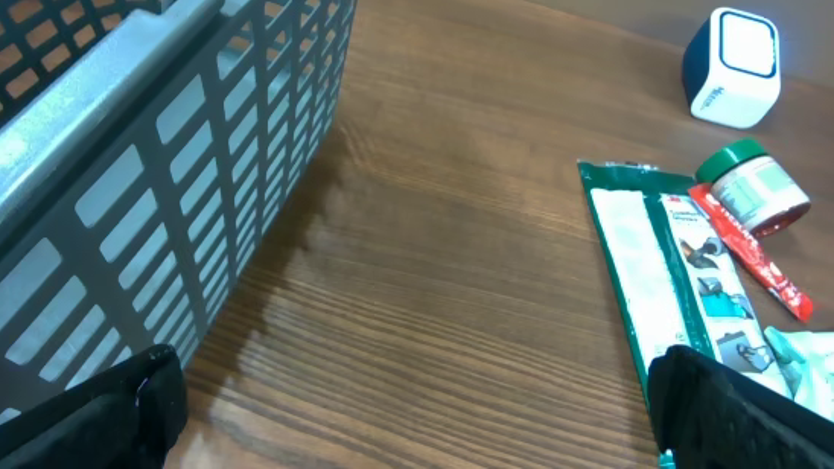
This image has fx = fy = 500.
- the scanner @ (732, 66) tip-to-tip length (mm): 145
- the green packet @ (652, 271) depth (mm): 443
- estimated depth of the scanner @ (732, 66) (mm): 571
